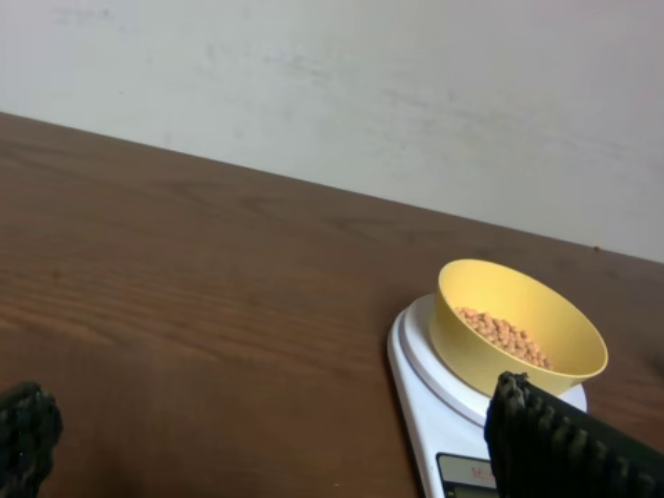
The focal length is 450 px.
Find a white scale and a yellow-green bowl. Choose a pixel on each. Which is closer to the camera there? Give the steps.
White scale: pixel (443, 406), depth ≈ 30.3 cm
Yellow-green bowl: pixel (480, 285), depth ≈ 37.0 cm
Depths: 30.3 < 37.0
Closer: white scale
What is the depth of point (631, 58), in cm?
56.2
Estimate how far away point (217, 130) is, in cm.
58.8
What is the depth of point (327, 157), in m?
0.614
